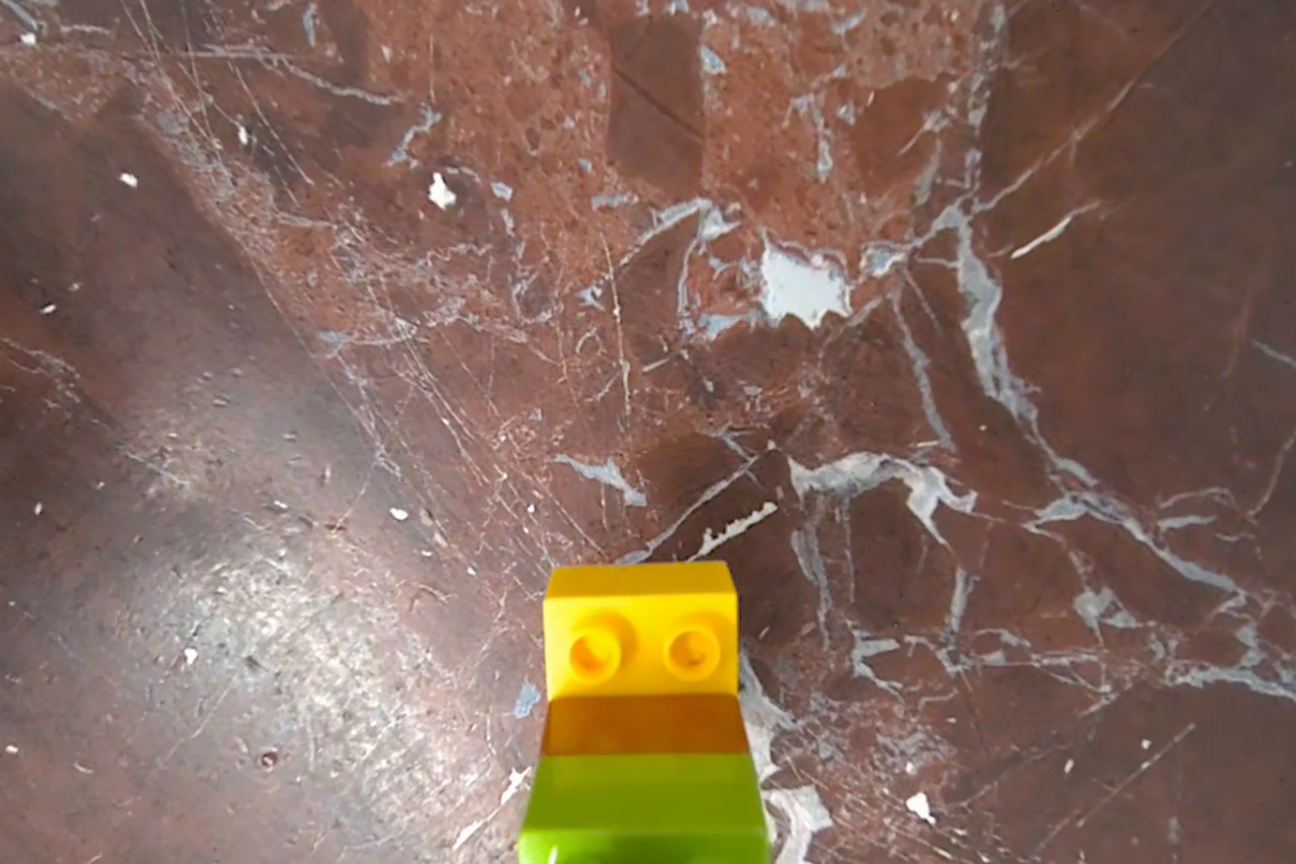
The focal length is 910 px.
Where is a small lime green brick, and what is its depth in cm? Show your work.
Location: (623, 812)
Edge pixels: (527, 813), (763, 813)
Apparent size = 763 - 527 = 236 px
True size ≈ 3.1 cm
Depth = focal length · true size / apparent size = 910 · 3.1 / 236 = 12.0 cm
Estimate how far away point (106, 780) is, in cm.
21.5
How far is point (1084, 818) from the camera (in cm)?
22.1
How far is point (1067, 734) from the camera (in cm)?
21.6
